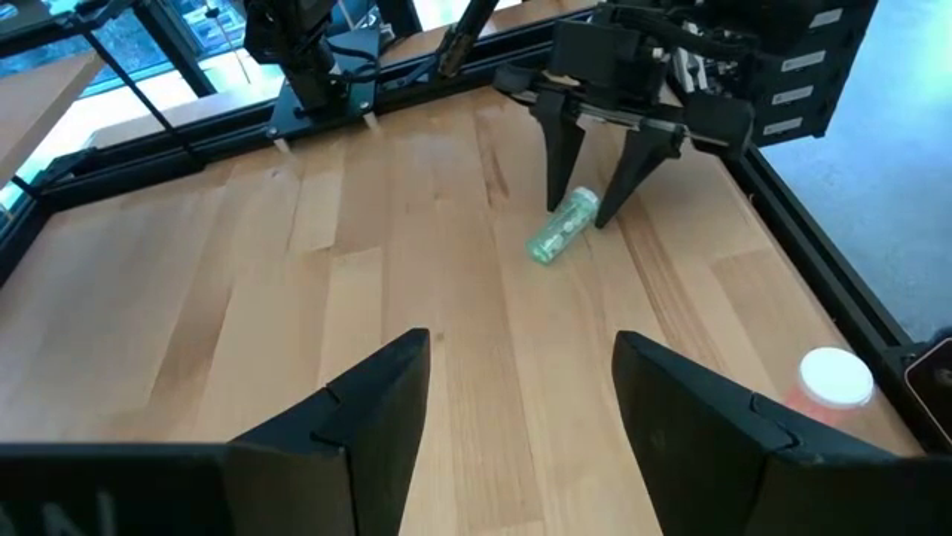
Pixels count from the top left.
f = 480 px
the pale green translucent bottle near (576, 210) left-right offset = Right 2.4 inches.
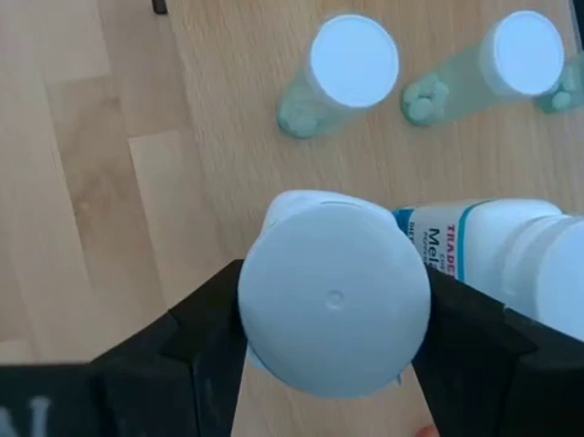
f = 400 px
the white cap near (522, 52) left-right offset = Right 2.5 inches.
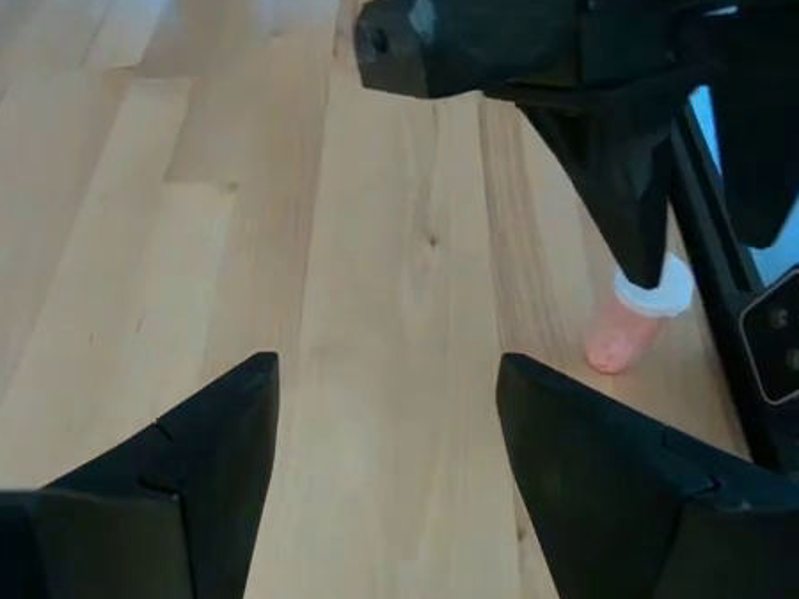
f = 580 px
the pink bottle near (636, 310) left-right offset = Right 3.9 inches.
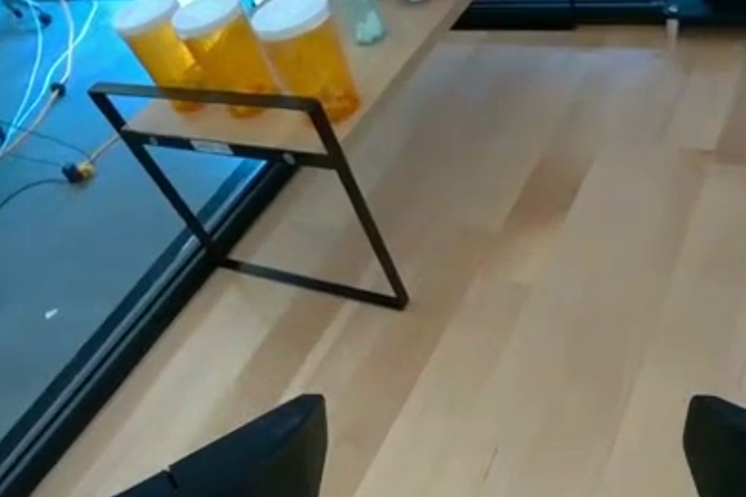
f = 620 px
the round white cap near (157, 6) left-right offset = Left 7.9 inches.
